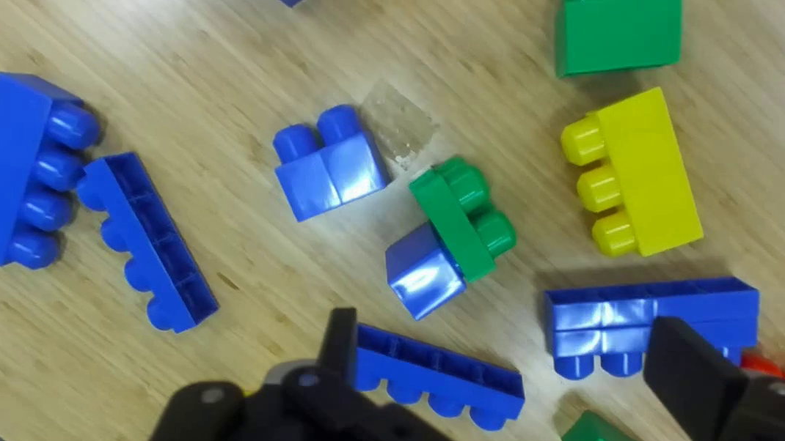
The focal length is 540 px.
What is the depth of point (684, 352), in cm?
14.0
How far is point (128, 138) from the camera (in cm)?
37.1
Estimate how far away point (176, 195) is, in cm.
38.1
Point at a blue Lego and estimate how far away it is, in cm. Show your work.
Location: (39, 126)
Edges: (0, 265), (53, 85)
Apparent size = sqrt((53 - 0)^2 + (265 - 85)^2) = 188 px
Real size: about 12.6 cm
Depth = focal length * real size / apparent size = 540 * 12.6 / 188 = 36.2 cm
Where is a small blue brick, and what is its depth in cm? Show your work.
Location: (420, 368)
Edges: (429, 403), (445, 349)
Apparent size = sqrt((445 - 429)^2 + (403 - 349)^2) = 56 px
Real size: about 4.1 cm
Depth = focal length * real size / apparent size = 540 * 4.1 / 56 = 39.5 cm
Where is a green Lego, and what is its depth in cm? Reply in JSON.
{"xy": [450, 188], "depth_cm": 30.3}
